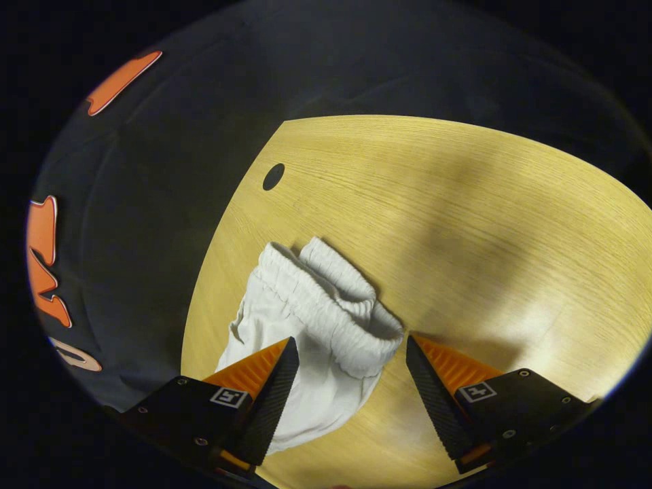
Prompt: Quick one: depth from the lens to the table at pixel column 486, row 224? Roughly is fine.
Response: 0.13 meters.

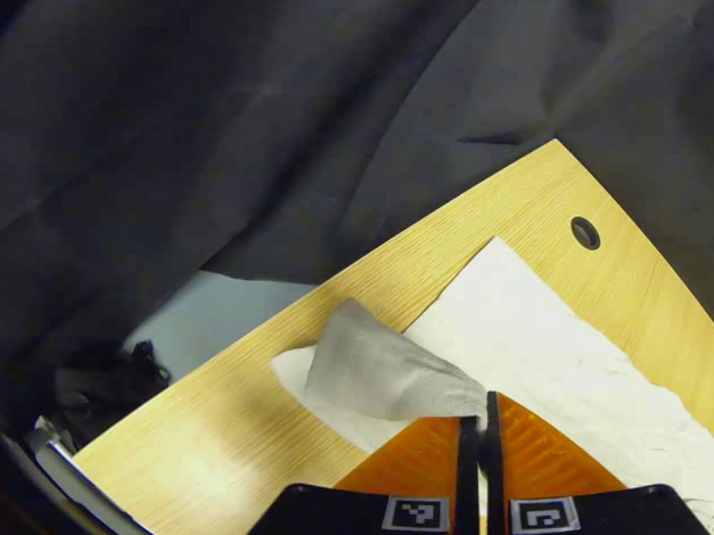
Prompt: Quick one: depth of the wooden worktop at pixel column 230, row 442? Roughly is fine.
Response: 0.24 meters.

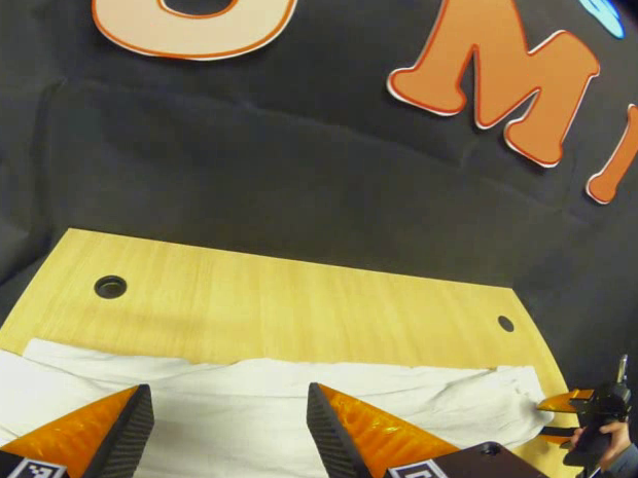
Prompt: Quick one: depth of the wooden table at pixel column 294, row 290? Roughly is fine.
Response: 0.62 meters.

